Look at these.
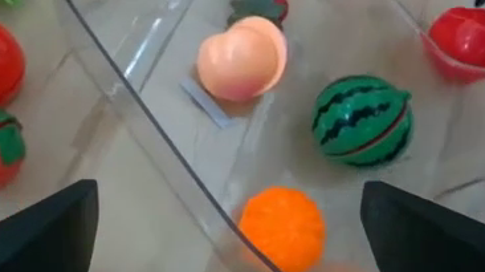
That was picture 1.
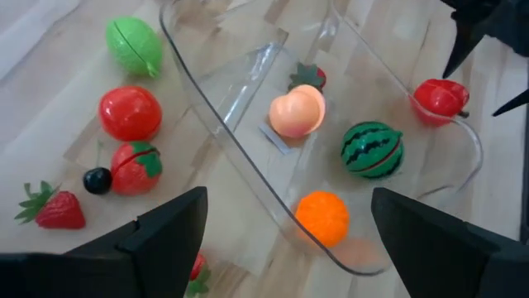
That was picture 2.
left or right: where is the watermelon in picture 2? Right
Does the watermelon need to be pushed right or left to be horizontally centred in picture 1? Left
